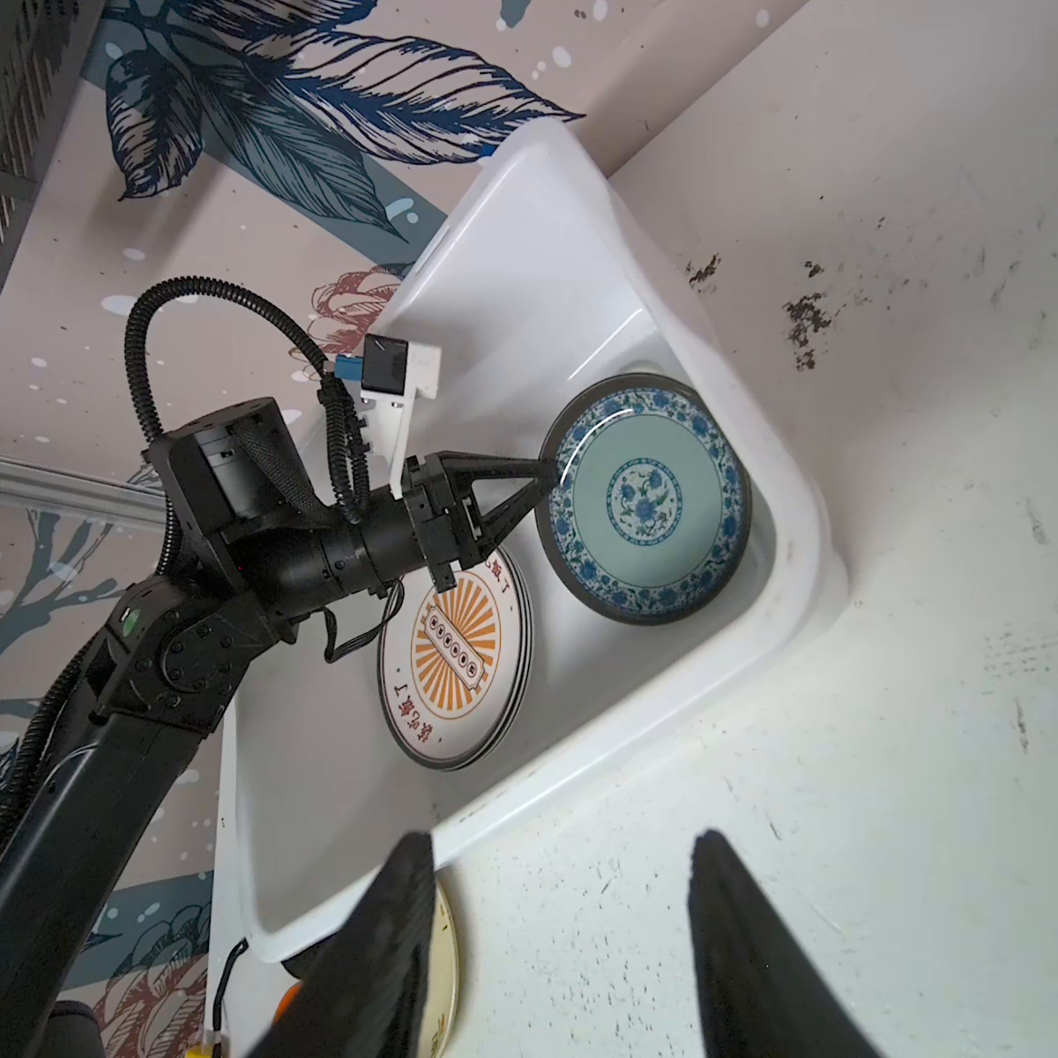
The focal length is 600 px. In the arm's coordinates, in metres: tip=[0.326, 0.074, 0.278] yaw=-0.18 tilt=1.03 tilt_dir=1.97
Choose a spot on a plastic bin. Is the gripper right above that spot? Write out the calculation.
Plastic bin: at (808, 512)
Spot straight below the gripper: (932, 778)
Gap right in the picture ≈ 0.009 m, ignoring height (the point only appears left of the landing spot because of the viewpoint)
Gap up in the picture ≈ 0.082 m
Picture right, in the arm's axes = (cos(yaw), sin(yaw)) = (cos(-0.18), sin(-0.18)) = (0.984, -0.179)
Picture up, in the arm's axes = (-sin(yaw), cos(yaw)) = (0.179, 0.984)
Move = gap right * picture right + gap up * picture up = 0.009 * (0.984, -0.179) + 0.082 * (0.179, 0.984) = (0.024, 0.079) m
Goal = tip + move = (0.326, 0.074) + (0.024, 0.079) = (0.350, 0.153) m
Distance to move = sqrt(0.024^2 + 0.079^2) = 0.083 m
Lined up (within 0.02 m)? 0.083 >= 0.02, so no
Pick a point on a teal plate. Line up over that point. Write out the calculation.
Teal plate: at (647, 502)
Spot straight below the gripper: (932, 778)
Gap right in the picture ≈ -0.127 m
Gap up in the picture ≈ 0.153 m
Picture right, in the arm's axes = (cos(yaw), sin(yaw)) = (cos(-0.18), sin(-0.18)) = (0.984, -0.179)
Picture up, in the arm's axes = (-sin(yaw), cos(yaw)) = (0.179, 0.984)
Move = gap right * picture right + gap up * picture up = -0.127 * (0.984, -0.179) + 0.153 * (0.179, 0.984) = (-0.098, 0.173) m
Goal = tip + move = (0.326, 0.074) + (-0.098, 0.173) = (0.228, 0.247) m
Distance to move = sqrt((-0.098)^2 + 0.173^2) = 0.199 m
Lined up before the move (within 0.02 m)? 0.199 >= 0.02, so no
